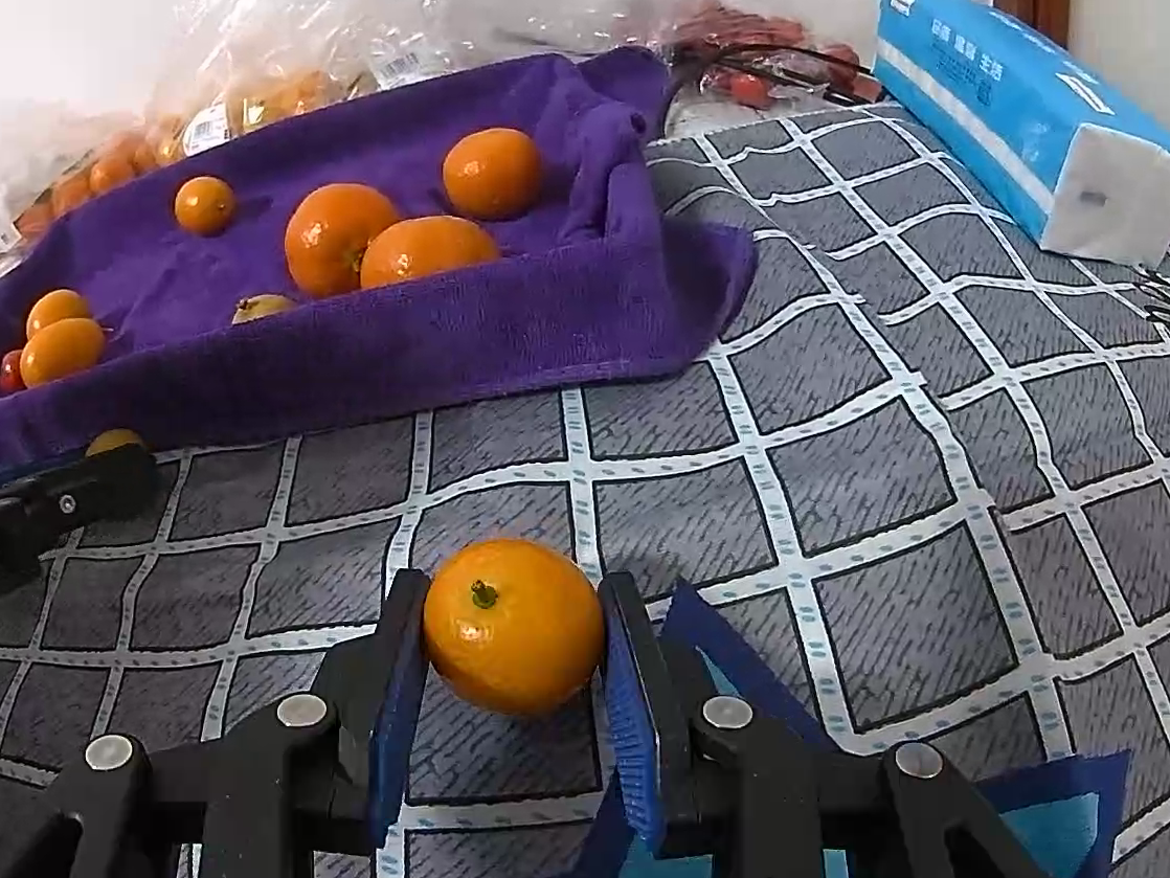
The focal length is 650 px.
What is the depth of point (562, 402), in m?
0.173
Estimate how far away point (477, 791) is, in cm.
10.6
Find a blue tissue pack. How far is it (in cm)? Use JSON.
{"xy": [1014, 117], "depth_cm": 16.0}
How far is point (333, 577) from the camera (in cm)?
14.6
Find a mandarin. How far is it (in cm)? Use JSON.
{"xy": [512, 625], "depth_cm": 9.6}
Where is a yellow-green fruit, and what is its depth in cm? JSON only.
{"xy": [116, 442], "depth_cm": 17.8}
